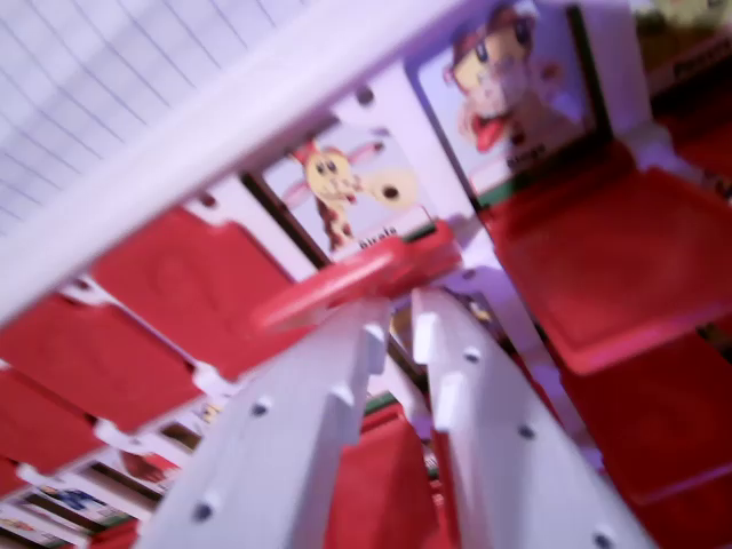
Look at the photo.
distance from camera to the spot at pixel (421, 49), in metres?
0.060 metres

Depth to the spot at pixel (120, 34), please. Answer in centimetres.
5.4 centimetres

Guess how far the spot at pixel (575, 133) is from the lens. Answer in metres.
0.070 metres

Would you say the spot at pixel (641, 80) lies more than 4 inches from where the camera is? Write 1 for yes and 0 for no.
0

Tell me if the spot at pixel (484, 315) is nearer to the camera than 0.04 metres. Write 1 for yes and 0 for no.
0

